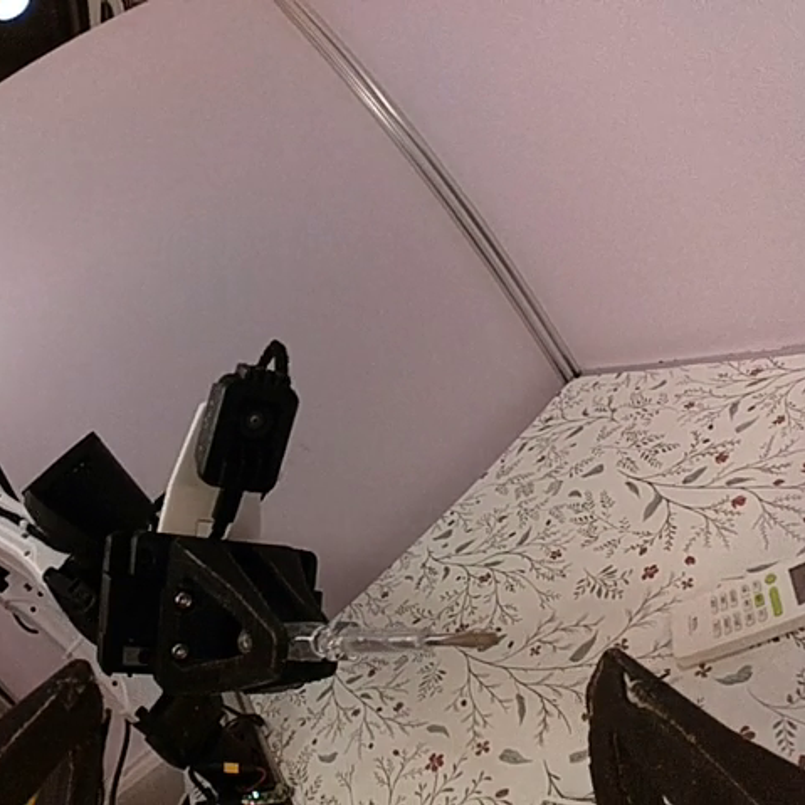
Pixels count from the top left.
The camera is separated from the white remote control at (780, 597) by 301 mm.
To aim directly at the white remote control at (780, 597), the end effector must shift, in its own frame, down.
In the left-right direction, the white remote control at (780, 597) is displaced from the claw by 309 mm right.
